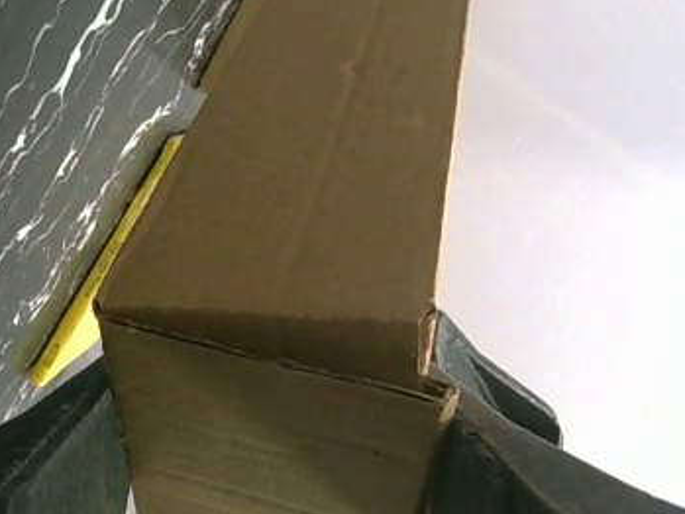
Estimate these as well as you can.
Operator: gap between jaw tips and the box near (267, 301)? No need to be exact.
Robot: 5 centimeters
